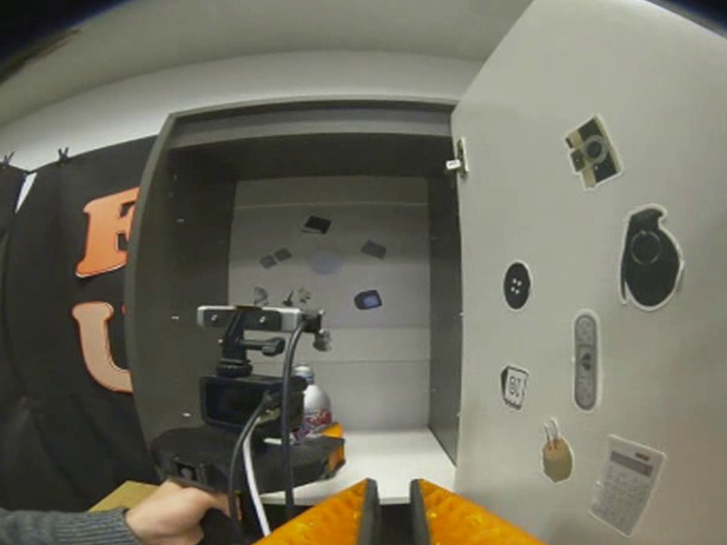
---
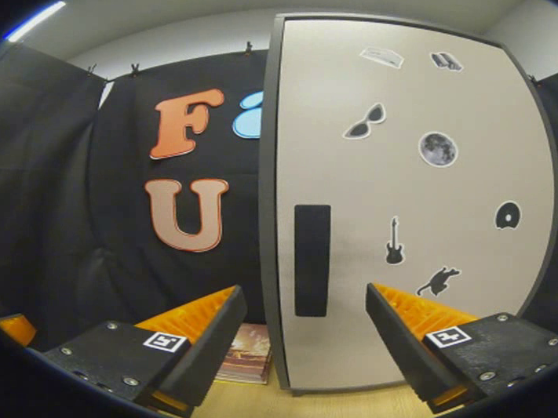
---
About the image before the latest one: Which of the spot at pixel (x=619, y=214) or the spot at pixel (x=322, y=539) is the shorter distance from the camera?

the spot at pixel (x=322, y=539)

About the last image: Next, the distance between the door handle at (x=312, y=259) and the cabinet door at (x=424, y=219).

12.6 centimetres

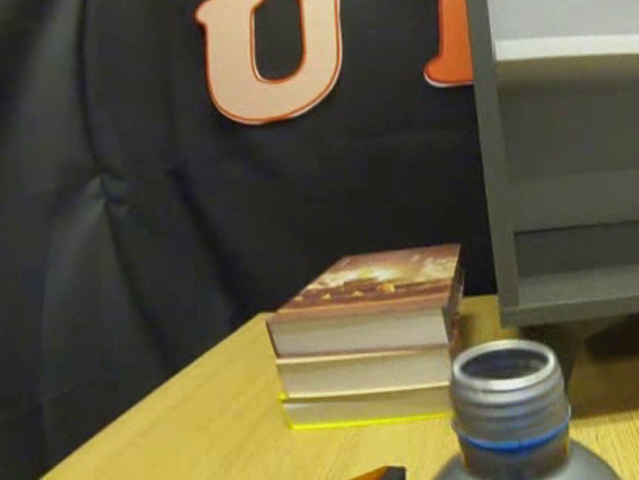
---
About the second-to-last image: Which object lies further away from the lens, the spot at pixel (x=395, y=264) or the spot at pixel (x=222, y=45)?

the spot at pixel (x=222, y=45)

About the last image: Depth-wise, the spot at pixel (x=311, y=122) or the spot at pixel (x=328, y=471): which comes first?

the spot at pixel (x=328, y=471)

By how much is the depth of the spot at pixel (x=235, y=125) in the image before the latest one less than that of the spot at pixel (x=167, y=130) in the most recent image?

26.1 centimetres

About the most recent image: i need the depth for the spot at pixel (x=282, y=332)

47.9 centimetres

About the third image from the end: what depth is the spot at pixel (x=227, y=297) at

69.3 centimetres

